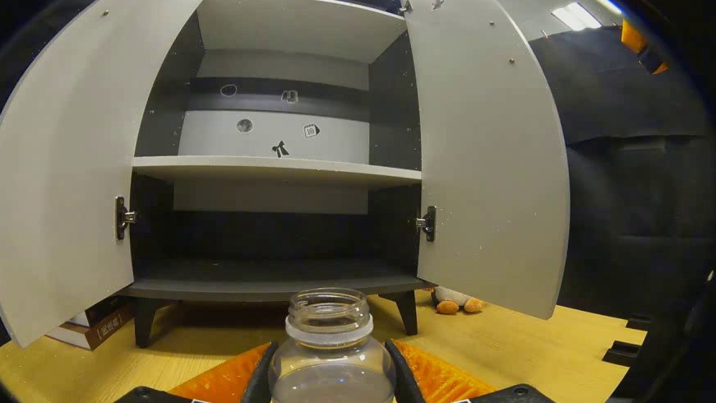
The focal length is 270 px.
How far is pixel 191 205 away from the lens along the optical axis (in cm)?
50.1

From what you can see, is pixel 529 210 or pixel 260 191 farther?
pixel 260 191

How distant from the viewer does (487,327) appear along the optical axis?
1.452ft

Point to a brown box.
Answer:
[88, 320]

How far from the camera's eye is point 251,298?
33.0cm

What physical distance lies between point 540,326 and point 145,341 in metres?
0.763

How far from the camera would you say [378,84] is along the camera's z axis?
624mm

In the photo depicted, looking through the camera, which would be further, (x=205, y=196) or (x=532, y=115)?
(x=205, y=196)

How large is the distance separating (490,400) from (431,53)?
51.9 cm

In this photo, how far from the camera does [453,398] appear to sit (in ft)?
0.239

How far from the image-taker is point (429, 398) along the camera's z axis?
3.02 inches

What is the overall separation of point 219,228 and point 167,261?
14.8 cm

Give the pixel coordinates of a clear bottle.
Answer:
(334,398)

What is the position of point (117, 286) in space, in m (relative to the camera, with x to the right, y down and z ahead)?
(-0.297, 0.108, 0.210)

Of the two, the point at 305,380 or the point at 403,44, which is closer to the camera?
the point at 305,380

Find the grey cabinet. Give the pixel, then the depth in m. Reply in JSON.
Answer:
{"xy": [277, 169], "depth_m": 0.359}

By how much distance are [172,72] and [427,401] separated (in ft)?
1.897

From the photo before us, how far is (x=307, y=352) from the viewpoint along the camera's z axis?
0.319 feet

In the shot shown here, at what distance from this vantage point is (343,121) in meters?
0.660

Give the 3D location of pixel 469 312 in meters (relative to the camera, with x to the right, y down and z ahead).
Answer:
(0.263, 0.279, 0.525)
